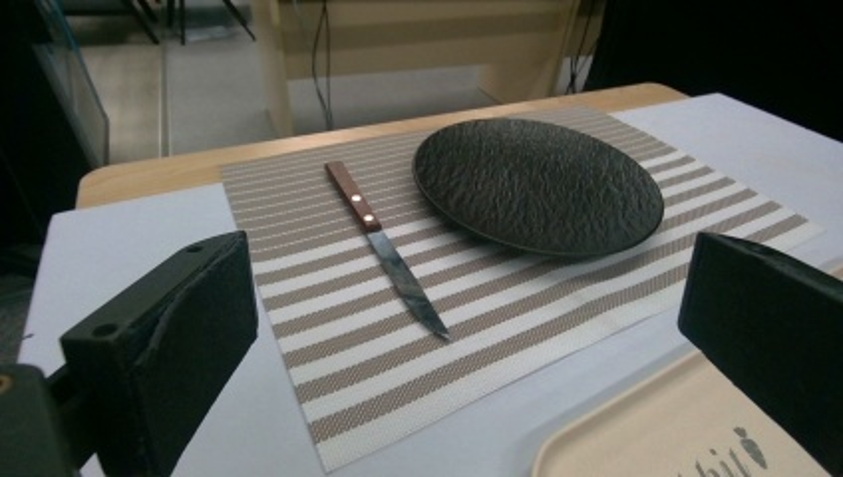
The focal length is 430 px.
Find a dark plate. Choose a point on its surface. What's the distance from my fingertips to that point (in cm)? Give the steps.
Where the fingertips would meet: pixel (460, 246), depth ≈ 11.2 cm
Dark plate: pixel (531, 183), depth ≈ 38.1 cm
Forward = object depth - fingertip depth = 38.1 - 11.2 = 26.9 cm
Right of the fingertips ≈ 8.7 cm
Down from the fingertips ≈ -5.1 cm
Total distance = sqrt(forward^2 + right^2 + down^2) = sqrt(26.9^2 + 8.7^2 + (-5.1)^2) = 28.7 cm
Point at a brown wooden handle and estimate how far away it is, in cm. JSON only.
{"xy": [338, 173], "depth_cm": 36.6}
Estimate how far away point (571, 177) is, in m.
0.390
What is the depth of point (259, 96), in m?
2.066
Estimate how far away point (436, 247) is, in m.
0.319
